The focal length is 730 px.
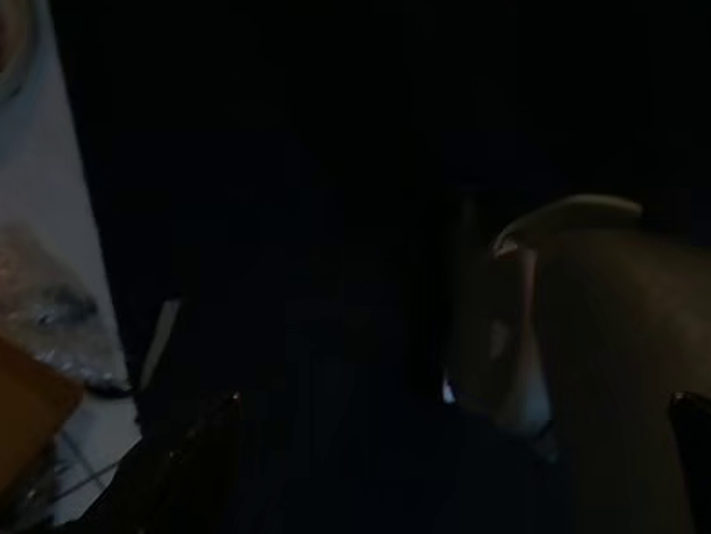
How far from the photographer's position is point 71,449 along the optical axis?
0.67 meters

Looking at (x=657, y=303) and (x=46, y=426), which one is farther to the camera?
(x=46, y=426)

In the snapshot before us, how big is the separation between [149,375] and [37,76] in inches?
10.58

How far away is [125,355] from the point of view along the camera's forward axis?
2.156 feet

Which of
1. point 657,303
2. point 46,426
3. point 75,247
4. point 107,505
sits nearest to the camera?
point 107,505

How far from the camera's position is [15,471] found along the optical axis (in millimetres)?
522

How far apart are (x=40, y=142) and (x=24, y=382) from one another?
21.0 centimetres

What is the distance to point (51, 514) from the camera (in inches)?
25.70

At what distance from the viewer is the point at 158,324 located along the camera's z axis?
65.7 cm

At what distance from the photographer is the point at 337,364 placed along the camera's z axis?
0.67 m

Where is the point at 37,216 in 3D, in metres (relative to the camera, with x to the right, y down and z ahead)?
(-0.273, -0.042, 0.644)

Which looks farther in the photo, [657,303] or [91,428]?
[91,428]

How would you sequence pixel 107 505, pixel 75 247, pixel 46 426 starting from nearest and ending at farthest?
pixel 107 505
pixel 46 426
pixel 75 247

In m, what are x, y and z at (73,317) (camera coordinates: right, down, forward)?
(-0.243, 0.045, 0.637)

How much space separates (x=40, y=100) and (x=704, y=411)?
0.64 meters

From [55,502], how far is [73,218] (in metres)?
0.26

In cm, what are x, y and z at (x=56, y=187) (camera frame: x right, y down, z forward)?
(-25.5, -6.7, 64.4)

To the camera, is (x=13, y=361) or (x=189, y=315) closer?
(x=13, y=361)

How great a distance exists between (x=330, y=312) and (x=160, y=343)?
6.10 inches

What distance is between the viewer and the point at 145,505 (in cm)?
7.6

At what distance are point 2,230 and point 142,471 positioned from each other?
0.63 m

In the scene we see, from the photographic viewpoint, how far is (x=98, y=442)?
26.30 inches

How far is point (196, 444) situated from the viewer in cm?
8.8
